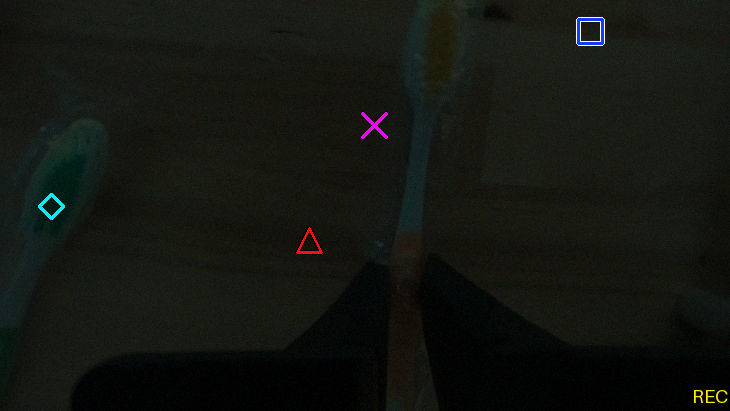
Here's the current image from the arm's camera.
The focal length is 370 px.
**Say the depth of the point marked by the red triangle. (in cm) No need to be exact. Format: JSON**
{"estimate_cm": 10}

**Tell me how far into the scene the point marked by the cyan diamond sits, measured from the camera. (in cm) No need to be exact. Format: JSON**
{"estimate_cm": 9}

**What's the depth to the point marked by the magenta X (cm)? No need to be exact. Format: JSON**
{"estimate_cm": 10}

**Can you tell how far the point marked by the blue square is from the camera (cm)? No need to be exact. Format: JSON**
{"estimate_cm": 10}

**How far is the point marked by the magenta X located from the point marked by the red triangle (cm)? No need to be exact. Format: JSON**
{"estimate_cm": 4}

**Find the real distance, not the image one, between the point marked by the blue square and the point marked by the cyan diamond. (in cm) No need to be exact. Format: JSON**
{"estimate_cm": 15}

